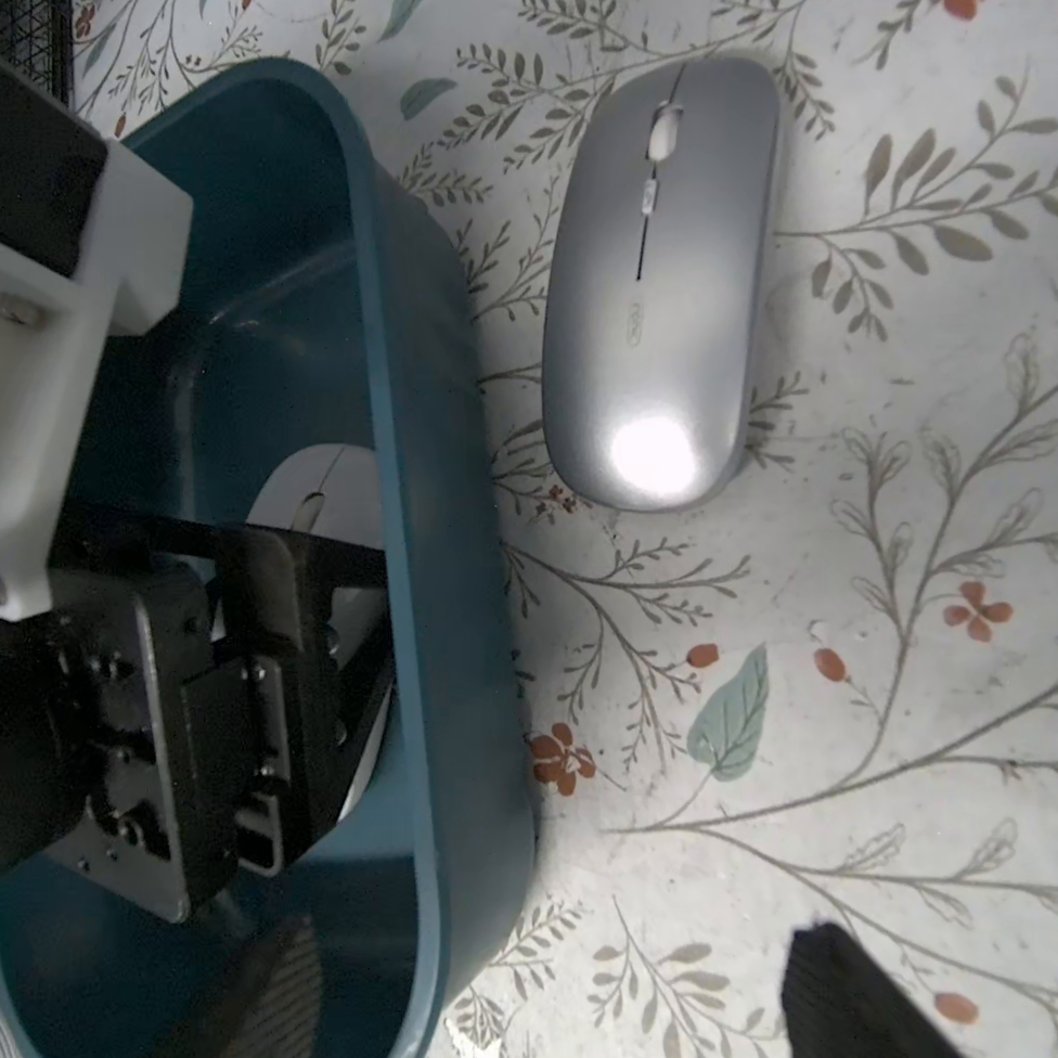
Estimate the actual length of the grey mouse at pixel (x=670, y=190). Give it in m. 0.110
the grey mouse at pixel (x=670, y=190), width
Give it in m. 0.055
